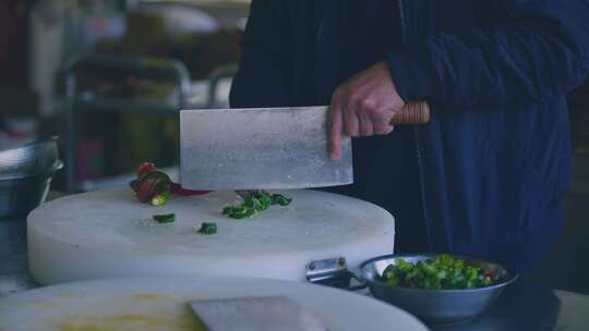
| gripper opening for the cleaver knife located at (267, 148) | 10 cm |
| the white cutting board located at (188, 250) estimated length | 44 cm |
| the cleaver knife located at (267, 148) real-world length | 33 cm |
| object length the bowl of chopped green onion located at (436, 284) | 17 cm |
